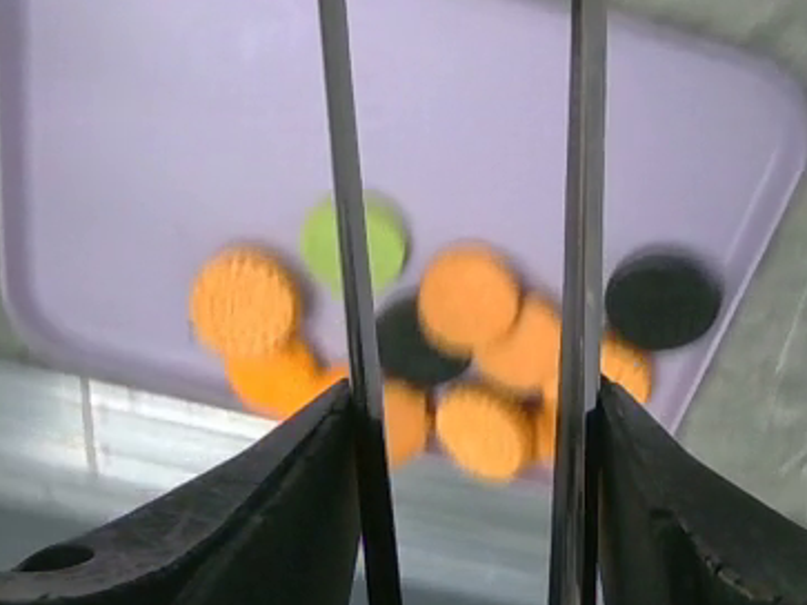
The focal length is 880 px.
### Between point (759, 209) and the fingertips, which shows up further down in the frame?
The fingertips.

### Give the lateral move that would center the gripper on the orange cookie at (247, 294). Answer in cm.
10.6 to the left

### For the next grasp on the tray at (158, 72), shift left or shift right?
left

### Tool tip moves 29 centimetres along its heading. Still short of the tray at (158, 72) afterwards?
No.

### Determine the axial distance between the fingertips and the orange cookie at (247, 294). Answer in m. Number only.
0.153

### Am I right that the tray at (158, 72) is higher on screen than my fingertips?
Yes.

